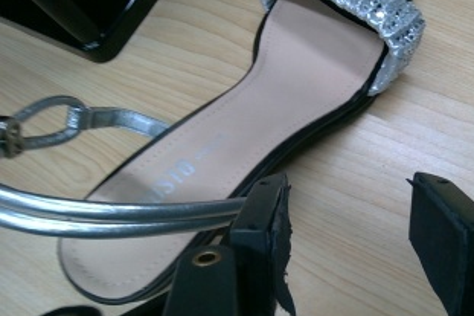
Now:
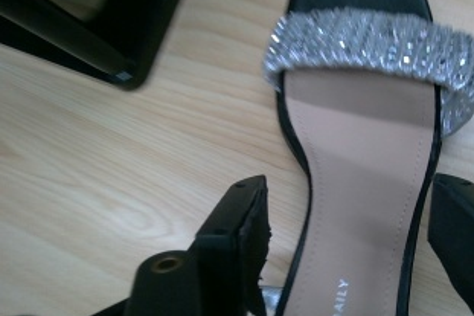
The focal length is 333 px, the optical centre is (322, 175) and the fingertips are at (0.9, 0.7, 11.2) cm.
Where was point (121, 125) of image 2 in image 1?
[84, 90]
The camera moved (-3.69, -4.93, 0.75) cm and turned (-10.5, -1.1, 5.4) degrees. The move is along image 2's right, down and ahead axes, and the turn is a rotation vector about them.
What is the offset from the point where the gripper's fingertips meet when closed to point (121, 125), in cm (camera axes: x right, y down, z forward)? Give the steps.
Same point in image 1: (84, 90)
Lens distortion: small
With the camera's turn undone = (84, 90) rotated by (10.5, 1.1, -5.4) degrees = (70, 47)
Parallax in y = 47 - 125 = -78 px
Pixels from centre = 47 - 175 = -128 px
Depth = (focal length * move down - pixels from centre * move ahead) / parallax = (333 * (-4.93) - (-128) * 0.75) / (-78) = (-1641.69 - (-96)) / (-78) = -1545.69 / (-78) = 19.8 cm
Right of the camera = (x - centre x) * depth / focal length = (121 - 322) * 19.8 / 333 = -12.0 cm
Down from the camera = (y - centre y) * depth / focal length = (125 - 175) * 19.8 / 333 = -3.0 cm
Offset = (right, down, depth) - fingertips = (-12.0, -3.0, 19.8) - (0.9, 0.7, 11.2) = (-12.9, -3.7, 8.6) cm
Between the fingers? no
